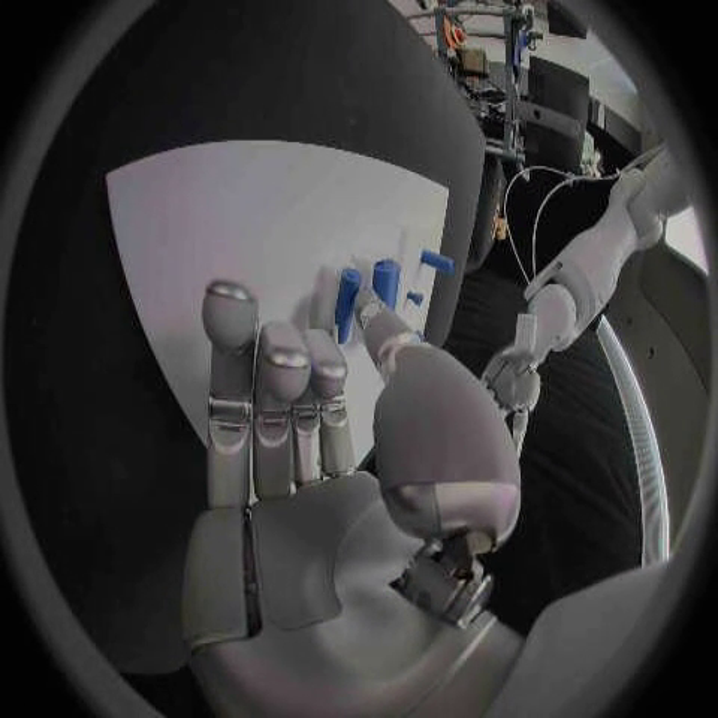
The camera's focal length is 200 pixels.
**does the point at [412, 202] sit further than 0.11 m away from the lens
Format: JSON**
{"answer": true}

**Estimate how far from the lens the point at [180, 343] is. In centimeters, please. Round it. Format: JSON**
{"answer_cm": 8}

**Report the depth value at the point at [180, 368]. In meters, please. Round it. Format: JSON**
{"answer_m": 0.08}

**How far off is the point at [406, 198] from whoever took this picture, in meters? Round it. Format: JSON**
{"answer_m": 0.20}

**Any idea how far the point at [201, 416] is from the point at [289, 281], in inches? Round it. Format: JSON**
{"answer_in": 4}

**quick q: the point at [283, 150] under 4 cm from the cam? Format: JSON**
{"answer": false}

